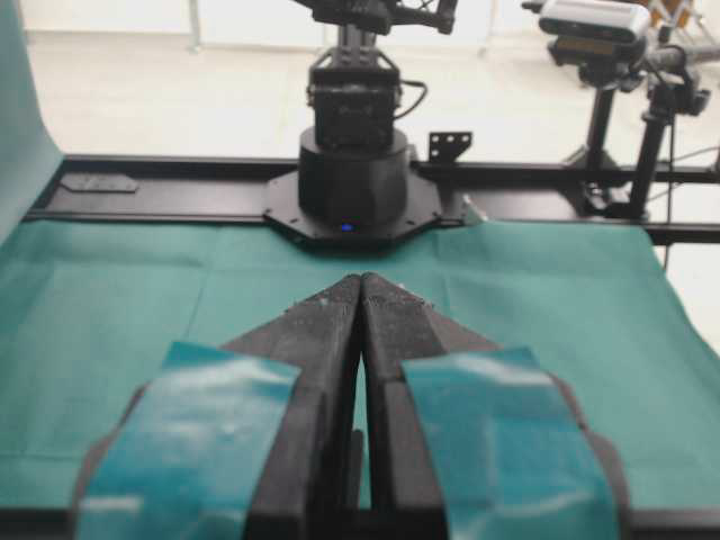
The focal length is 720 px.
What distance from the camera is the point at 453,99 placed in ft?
11.899

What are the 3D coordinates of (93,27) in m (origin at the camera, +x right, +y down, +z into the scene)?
(-1.595, -1.494, 4.477)

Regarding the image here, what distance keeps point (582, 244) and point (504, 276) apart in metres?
0.111

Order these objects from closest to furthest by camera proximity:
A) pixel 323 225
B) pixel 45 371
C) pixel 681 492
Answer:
pixel 681 492
pixel 45 371
pixel 323 225

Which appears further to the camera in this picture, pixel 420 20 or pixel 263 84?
pixel 263 84

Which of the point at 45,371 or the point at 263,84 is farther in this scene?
the point at 263,84

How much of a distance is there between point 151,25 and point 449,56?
6.095 feet

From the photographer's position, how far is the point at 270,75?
3996 mm

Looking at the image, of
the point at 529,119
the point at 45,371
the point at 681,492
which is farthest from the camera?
the point at 529,119

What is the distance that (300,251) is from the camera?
75.5cm

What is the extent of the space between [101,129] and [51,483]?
118.37 inches

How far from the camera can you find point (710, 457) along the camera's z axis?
511 millimetres

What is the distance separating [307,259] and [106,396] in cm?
26.0

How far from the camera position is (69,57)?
4278 mm

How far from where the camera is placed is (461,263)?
0.737 m

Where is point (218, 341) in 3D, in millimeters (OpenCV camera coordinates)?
(-112, 66, 619)

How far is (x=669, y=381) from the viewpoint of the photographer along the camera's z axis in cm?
58.2

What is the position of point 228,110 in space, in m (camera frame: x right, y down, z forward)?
(-0.580, -0.753, 3.484)

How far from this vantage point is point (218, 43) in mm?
4382

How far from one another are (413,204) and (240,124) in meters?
2.642

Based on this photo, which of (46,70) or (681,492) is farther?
(46,70)

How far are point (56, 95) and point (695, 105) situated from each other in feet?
11.556

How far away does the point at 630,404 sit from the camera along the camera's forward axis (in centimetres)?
55.7
